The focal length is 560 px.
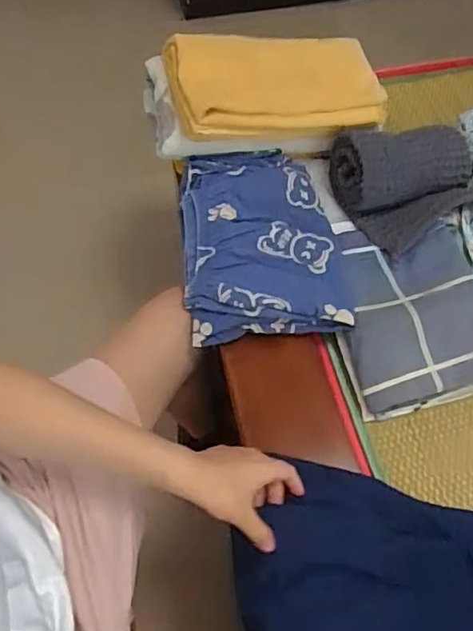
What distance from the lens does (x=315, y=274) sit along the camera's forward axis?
702mm

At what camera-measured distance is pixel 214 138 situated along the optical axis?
70.8 centimetres

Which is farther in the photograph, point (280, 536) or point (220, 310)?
point (220, 310)

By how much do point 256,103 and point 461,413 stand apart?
48.1 centimetres

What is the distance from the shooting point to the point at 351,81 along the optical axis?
771 millimetres

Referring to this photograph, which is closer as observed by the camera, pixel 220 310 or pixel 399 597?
pixel 399 597

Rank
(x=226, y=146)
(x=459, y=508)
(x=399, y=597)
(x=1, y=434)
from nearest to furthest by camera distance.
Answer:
(x=1, y=434), (x=399, y=597), (x=459, y=508), (x=226, y=146)

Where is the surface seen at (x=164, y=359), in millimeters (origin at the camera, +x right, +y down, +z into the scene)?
(-88, 48, 721)

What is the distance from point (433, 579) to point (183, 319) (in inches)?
15.32

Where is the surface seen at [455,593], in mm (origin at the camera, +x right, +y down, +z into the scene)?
(221, 271, 595)

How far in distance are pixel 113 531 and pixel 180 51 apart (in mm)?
573

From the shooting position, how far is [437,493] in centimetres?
66.7

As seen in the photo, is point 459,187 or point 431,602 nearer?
point 431,602

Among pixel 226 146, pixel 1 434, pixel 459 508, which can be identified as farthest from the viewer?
pixel 226 146

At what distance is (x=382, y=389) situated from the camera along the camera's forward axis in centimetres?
67.7

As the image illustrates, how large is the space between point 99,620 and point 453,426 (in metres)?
0.435

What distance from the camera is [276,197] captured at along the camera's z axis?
77.4 cm

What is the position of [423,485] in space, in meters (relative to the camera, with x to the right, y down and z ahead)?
(0.219, 0.189, 0.670)

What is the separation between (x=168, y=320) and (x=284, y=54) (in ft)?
1.311

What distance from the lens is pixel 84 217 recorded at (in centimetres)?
218.7

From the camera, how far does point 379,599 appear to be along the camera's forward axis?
0.576m

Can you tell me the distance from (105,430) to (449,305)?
45.0 centimetres

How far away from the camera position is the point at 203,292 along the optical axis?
69.3cm
